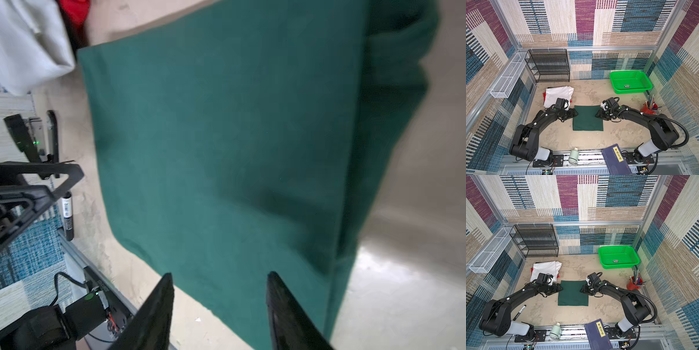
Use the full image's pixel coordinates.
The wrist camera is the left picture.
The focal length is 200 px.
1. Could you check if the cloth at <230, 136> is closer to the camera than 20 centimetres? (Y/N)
Y
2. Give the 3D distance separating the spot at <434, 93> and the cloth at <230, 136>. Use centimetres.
It comes to 9 centimetres.
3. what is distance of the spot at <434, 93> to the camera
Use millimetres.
Maybe 84 millimetres.
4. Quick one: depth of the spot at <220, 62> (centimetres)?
Roughly 11 centimetres from the viewpoint.
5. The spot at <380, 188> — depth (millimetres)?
Estimated at 101 millimetres.
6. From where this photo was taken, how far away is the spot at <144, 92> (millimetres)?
Roughly 145 millimetres.
